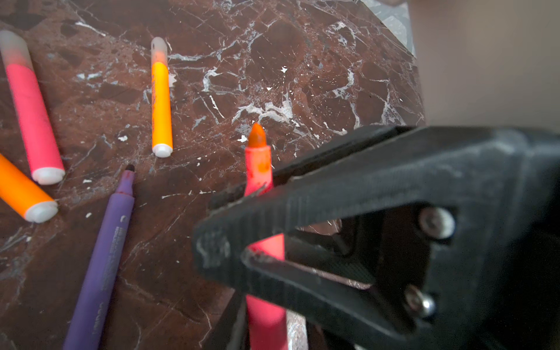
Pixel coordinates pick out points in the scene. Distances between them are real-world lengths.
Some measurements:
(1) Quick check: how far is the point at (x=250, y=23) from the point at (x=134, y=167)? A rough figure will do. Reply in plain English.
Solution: The segment joining the point at (x=250, y=23) and the point at (x=134, y=167) has a length of 268 millimeters.
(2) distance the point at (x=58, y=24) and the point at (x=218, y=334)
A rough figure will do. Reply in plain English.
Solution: A straight line from the point at (x=58, y=24) to the point at (x=218, y=334) would be 304 millimeters long.
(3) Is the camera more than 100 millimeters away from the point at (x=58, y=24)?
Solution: Yes
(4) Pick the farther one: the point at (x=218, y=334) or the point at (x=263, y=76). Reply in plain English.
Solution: As for the point at (x=218, y=334) and the point at (x=263, y=76), the farther away is the point at (x=263, y=76).
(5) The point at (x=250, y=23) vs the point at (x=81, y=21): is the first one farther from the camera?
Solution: Yes
